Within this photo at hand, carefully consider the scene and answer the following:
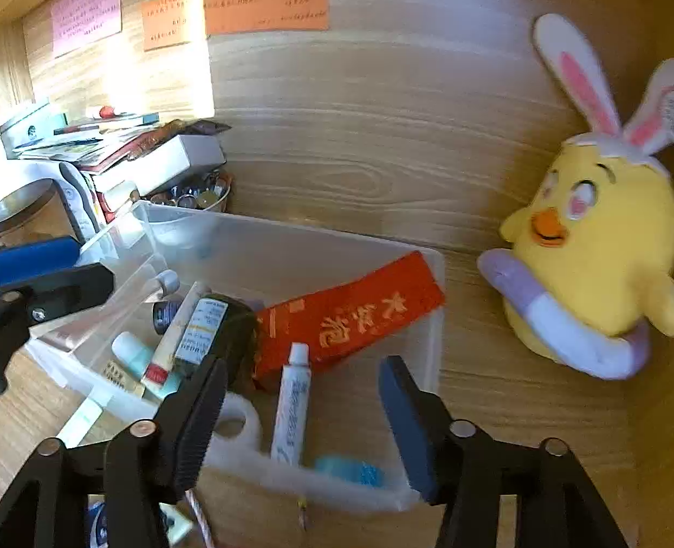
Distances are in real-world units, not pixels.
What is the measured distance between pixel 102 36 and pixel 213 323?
14.98 inches

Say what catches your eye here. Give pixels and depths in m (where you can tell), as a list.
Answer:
- white tube (293, 409): 0.169 m
- yellow plush chick (594, 258)
- clear plastic bin (306, 233)
- dark bottle (208, 328): 0.189 m
- red packet (350, 311): 0.208 m

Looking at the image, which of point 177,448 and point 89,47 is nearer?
point 177,448

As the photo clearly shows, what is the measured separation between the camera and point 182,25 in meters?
0.244

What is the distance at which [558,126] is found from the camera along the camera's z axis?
9.33 inches

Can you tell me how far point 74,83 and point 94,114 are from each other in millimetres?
73

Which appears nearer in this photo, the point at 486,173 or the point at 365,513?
the point at 365,513

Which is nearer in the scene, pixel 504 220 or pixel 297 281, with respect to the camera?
pixel 297 281

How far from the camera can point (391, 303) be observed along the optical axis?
0.196m

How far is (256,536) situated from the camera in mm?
138

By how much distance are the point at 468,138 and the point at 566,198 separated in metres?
0.118

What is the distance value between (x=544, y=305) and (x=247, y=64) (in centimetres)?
31.8

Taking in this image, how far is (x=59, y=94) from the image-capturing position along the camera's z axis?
0.993ft

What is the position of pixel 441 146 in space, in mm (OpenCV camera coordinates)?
(99, -118, 286)

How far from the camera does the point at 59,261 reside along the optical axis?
13.0 cm

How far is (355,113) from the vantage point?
0.284 m

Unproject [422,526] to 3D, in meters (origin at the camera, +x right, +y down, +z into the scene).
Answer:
(0.053, 0.141, 0.146)

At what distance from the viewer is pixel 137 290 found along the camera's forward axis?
0.263 metres
